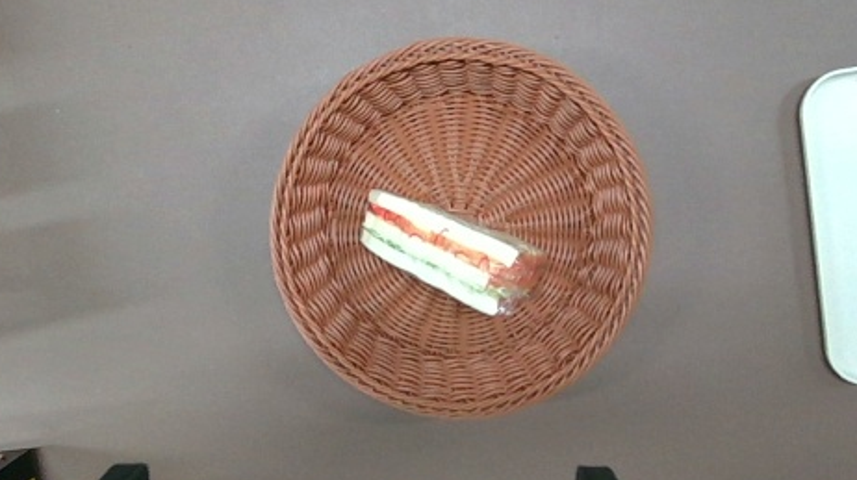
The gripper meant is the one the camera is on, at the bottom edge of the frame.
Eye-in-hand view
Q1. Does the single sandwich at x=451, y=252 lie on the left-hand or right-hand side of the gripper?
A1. right

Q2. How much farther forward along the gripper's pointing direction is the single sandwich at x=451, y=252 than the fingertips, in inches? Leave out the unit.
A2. 13.8

